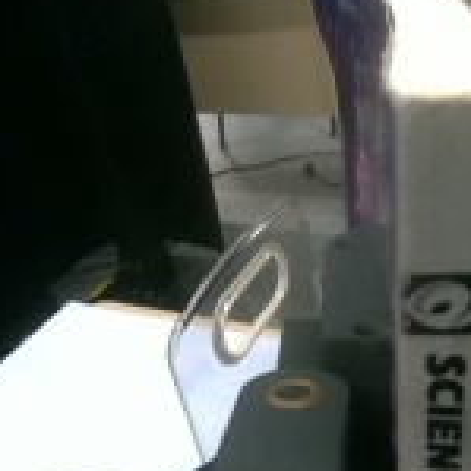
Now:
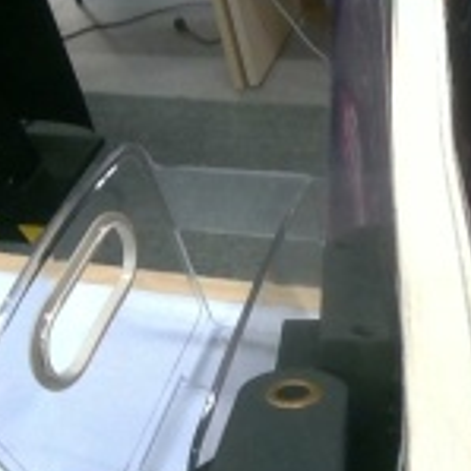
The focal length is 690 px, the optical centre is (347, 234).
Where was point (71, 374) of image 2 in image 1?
[238, 353]
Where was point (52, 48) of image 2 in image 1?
[200, 177]
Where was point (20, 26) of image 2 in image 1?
[177, 160]
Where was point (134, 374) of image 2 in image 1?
hidden
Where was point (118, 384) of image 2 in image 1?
hidden
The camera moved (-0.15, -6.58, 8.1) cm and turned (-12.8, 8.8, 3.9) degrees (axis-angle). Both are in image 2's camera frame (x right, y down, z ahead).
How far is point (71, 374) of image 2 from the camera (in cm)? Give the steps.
Same point in image 1: (238, 353)
Lens distortion: small
Corrected for the turn = (238, 353) rotated by (12.8, -8.8, -3.9) degrees = (131, 210)
Parallax in y = 210 - 374 = -164 px
Pixels from centre = 210 - 234 = -24 px
Depth = (focal length * move down - pixels from centre * move ahead) / parallax = (690 * (-6.58) - (-24) * 8.1) / (-164) = (-4540.2 - (-194.4)) / (-164) = -4345.8 / (-164) = 26.5 cm
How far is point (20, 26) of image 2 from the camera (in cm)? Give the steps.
Same point in image 1: (177, 160)
Lens distortion: small
Corrected for the turn = (177, 160) rotated by (12.8, -8.8, -3.9) degrees = (36, 6)
Parallax in y = 6 - 26 = -20 px
Pixels from centre = 6 - 234 = -228 px
Depth = (focal length * move down - pixels from centre * move ahead) / parallax = (690 * (-6.58) - (-228) * 8.1) / (-20) = (-4540.2 - (-1846.8)) / (-20) = -2693.4 / (-20) = 134.7 cm
